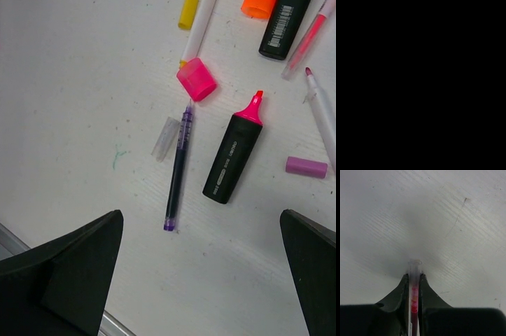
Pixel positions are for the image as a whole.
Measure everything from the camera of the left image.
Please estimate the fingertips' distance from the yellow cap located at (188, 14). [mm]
roughly 197 mm

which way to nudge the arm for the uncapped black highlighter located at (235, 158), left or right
right

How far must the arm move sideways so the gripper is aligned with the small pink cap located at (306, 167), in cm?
right by 8.1 cm

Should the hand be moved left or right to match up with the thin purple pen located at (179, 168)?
left

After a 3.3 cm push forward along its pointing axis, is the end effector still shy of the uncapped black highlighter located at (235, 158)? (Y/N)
Y

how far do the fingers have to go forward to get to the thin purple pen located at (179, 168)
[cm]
roughly 8.2 cm

